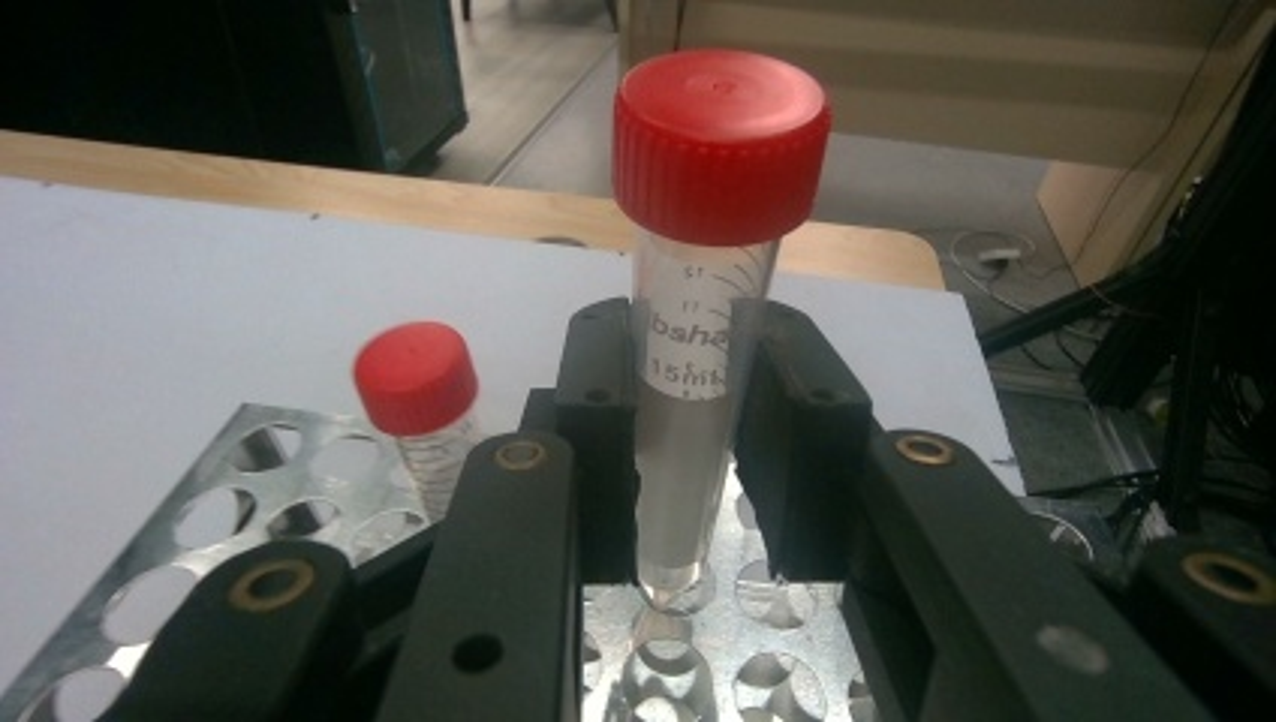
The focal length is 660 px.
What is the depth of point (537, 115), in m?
2.33
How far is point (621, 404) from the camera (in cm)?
7.7
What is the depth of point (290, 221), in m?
0.41
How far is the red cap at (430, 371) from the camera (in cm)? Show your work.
Real size ≈ 1.9 cm
Edges: (365, 399), (467, 356)
Apparent size = √((467 - 365)² + (399 - 356)²) = 111 px
Distance = focal length · real size / apparent size = 660 · 1.9 / 111 = 11.3 cm
